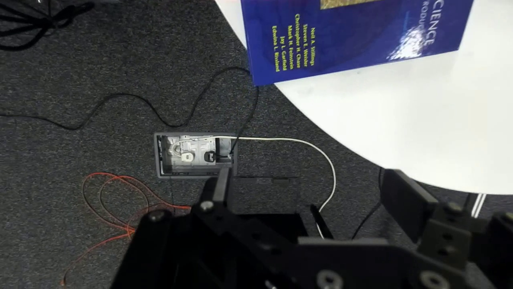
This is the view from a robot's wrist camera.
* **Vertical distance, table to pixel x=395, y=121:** 0 mm
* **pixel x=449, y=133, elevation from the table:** 0 mm
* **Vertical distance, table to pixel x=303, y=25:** 52 mm
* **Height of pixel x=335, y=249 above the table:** 302 mm
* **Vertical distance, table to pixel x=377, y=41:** 44 mm
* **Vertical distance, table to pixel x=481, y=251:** 289 mm
